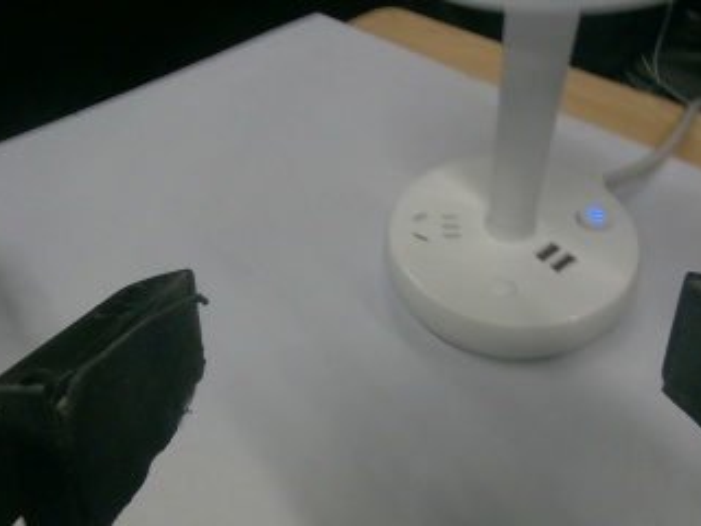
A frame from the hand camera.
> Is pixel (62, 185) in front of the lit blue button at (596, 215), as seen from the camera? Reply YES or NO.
NO.
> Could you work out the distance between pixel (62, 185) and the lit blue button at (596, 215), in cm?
33.2 cm.
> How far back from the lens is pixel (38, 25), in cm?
43.9 cm.
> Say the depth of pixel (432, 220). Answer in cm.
23.0 cm.
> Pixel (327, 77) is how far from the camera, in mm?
401 mm.
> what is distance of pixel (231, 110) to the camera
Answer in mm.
379 mm.
